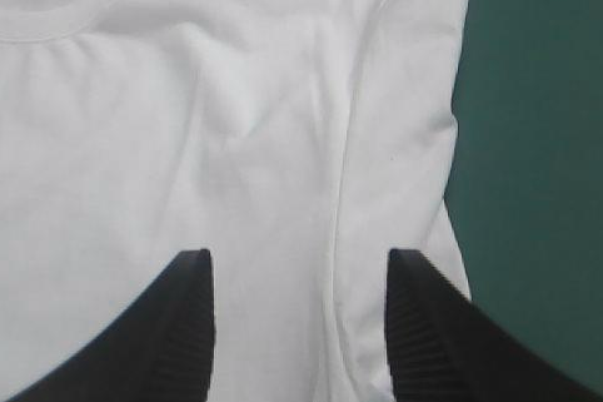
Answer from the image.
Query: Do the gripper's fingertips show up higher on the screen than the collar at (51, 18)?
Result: No.
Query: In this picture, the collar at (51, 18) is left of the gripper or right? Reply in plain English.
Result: Relative to the end effector, the collar at (51, 18) falls on the left.
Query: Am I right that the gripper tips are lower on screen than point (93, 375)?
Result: No.
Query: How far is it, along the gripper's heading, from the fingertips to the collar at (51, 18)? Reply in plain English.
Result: Moving straight along its axis, the tool tip reaches the level of the collar at (51, 18) after 28.7 cm.
